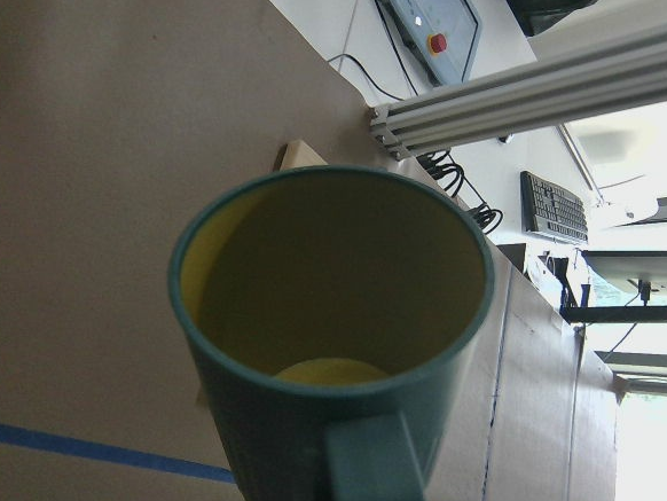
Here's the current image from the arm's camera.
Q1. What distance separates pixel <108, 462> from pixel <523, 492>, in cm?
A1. ~76.4 cm

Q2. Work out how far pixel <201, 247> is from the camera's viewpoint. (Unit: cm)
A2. ~14.5 cm

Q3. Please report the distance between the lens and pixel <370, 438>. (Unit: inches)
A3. ~3.9 in

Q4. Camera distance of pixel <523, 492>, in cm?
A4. ~89.1 cm

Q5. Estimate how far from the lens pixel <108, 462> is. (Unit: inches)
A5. ~13.8 in

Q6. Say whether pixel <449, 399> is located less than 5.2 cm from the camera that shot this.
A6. no

